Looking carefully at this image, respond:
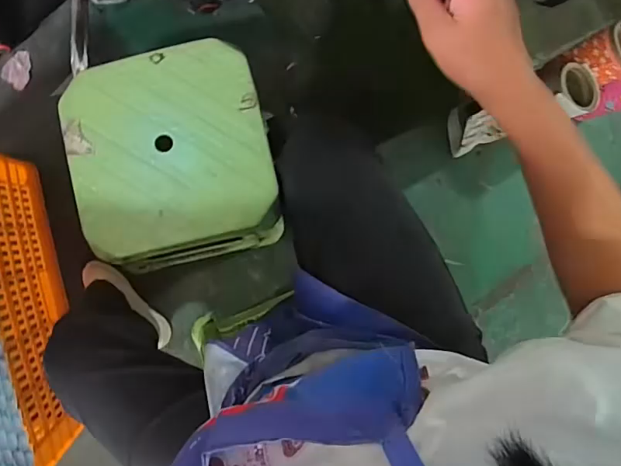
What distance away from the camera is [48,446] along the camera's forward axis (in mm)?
761

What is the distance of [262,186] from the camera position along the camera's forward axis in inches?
24.92

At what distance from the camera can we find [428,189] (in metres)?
1.304

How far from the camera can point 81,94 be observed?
59.5 centimetres

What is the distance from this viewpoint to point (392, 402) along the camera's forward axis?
272mm

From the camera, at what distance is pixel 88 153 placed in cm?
60.2

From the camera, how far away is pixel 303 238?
607 millimetres

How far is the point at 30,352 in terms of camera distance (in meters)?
0.780

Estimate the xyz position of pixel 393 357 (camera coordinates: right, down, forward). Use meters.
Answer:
(0.060, 0.085, 0.323)

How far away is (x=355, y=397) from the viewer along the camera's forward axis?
28.9cm
